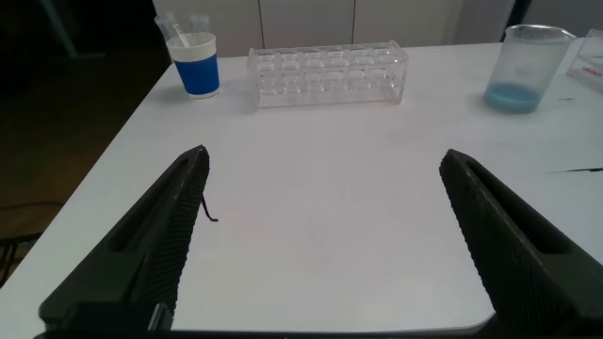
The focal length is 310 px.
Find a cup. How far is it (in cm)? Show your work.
Position in the image: (537, 42)
Edge pixels: (515, 112), (543, 26)
Span in pixels = sqrt((543 - 515)^2 + (112 - 26)^2) = 90 px
True span ≈ 12.1 cm
Depth = focal length * true span / span in pixels = 310 * 12.1 / 90 = 41.7 cm
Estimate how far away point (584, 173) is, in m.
0.34
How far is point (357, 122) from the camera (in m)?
0.44
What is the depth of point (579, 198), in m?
0.32
